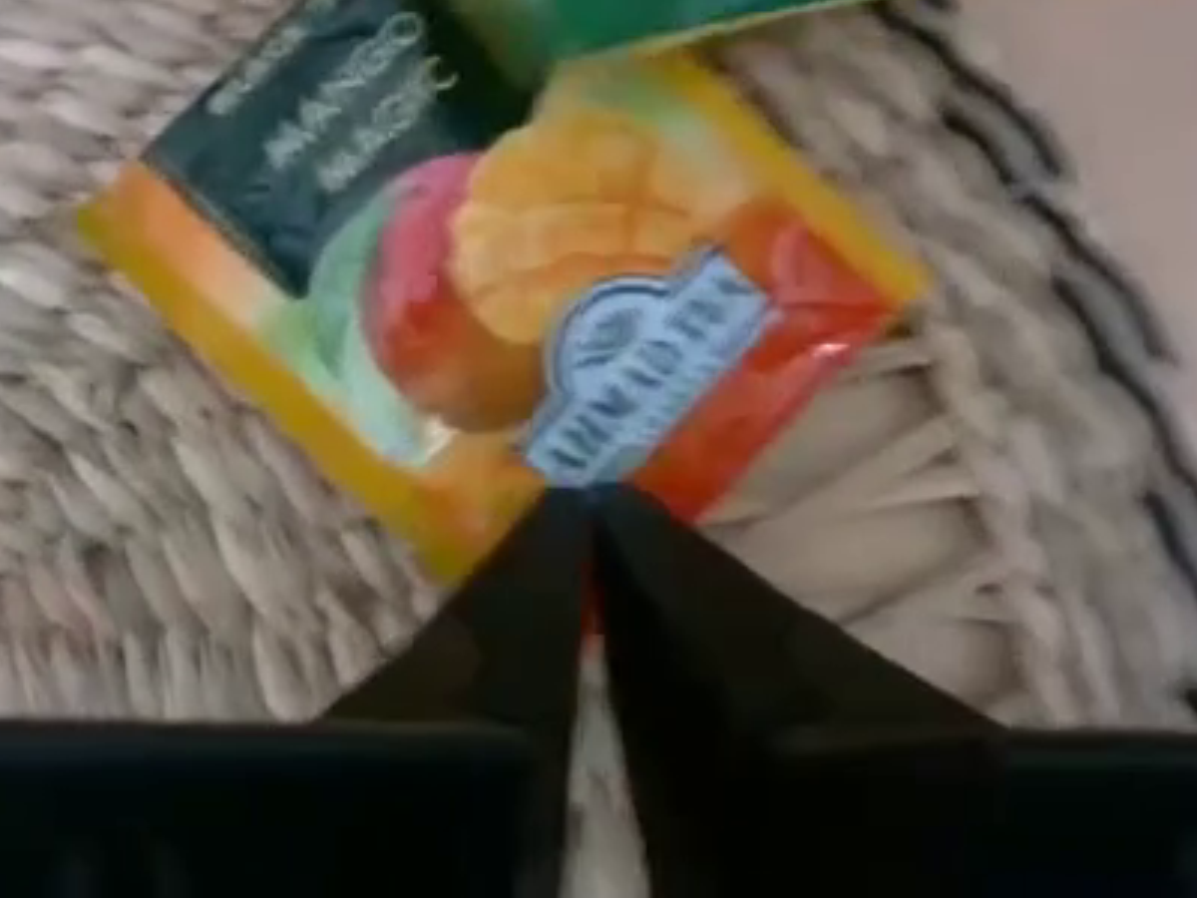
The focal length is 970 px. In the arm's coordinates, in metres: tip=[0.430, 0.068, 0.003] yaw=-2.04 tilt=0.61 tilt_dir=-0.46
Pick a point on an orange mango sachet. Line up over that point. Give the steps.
Orange mango sachet: at (516, 312)
Spot straight below the gripper: (582, 543)
Gap right in the image ≈ -0.008 m
Gap up in the image ≈ 0.024 m
Image right, in the arm's axes = (cos(yaw), sin(yaw)) = (cos(-2.04), sin(-2.04)) = (-0.452, -0.892)
Image up, in the arm's axes = (-sin(yaw), cos(yaw)) = (0.892, -0.452)
Move = gap right * image right + gap up * image up = -0.008 * (-0.452, -0.892) + 0.024 * (0.892, -0.452) = (0.025, -0.004) m
Goal = tip + move = (0.430, 0.068) + (0.025, -0.004) = (0.455, 0.064) m
Length of the move = sqrt(0.025^2 + (-0.004)^2) = 0.025 m
Lined up already (within 0.02 m)? 0.025 >= 0.02, so no
